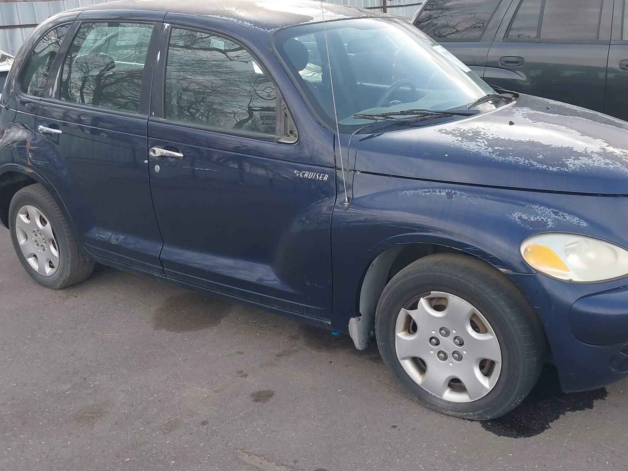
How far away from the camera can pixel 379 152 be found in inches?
124

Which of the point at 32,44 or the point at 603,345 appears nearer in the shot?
the point at 603,345

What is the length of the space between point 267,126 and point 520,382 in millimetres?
1668

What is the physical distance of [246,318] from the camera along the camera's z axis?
4291mm

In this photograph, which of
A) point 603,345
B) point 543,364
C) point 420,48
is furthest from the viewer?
point 420,48

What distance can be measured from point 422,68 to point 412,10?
53.3 feet

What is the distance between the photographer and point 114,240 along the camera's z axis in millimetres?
4304

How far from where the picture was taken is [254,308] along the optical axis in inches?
149

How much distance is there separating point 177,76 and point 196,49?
0.60 feet

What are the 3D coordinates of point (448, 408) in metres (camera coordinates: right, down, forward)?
(0.59, 0.76, 3.10)

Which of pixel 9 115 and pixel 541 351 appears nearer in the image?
pixel 541 351

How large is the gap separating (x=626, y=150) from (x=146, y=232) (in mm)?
2592

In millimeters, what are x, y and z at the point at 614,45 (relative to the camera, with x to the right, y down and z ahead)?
(2486, -1573, 5683)

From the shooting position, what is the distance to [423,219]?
2.95 meters

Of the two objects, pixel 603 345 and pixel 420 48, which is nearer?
pixel 603 345

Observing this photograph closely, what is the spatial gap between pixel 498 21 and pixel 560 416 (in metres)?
4.21

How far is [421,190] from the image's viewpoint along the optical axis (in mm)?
3008

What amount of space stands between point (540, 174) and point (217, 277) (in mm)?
1797

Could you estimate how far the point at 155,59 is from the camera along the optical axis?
3.88 meters

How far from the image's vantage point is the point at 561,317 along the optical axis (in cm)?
271

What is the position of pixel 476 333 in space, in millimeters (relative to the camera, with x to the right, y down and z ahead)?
(678, 410, 2942)

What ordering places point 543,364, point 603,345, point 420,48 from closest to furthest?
point 603,345, point 543,364, point 420,48

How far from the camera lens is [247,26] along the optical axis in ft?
11.8
